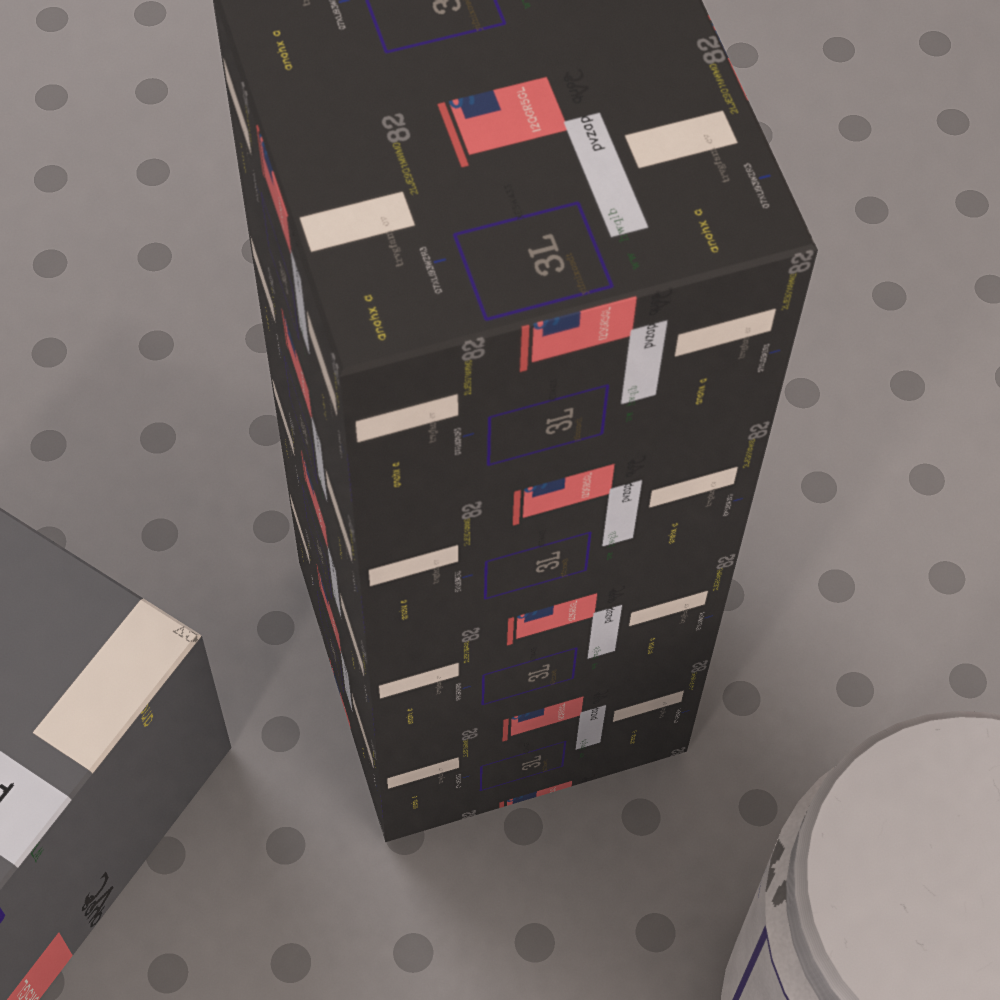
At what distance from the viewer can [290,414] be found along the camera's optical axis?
417 mm

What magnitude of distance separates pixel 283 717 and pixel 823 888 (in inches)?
6.49

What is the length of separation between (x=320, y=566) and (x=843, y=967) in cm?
14.1

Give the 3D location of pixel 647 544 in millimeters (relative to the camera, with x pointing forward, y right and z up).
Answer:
(389, 27, -8)

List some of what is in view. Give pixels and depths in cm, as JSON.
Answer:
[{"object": "box", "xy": [512, 368], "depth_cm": 31.8}]

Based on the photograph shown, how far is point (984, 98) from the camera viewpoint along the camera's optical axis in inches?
23.22

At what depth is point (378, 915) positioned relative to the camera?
481 mm

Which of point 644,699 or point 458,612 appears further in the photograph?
point 644,699

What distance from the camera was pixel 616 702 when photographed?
1.496 feet

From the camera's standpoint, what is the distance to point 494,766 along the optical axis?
46.7cm

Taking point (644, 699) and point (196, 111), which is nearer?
point (644, 699)

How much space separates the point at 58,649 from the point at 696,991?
0.521ft

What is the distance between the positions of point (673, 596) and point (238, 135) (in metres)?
0.124

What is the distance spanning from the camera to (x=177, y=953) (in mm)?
477

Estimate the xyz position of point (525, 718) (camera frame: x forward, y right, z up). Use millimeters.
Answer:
(447, 5, -45)

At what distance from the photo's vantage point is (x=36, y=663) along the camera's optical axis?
1.433 feet

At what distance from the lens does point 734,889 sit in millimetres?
485
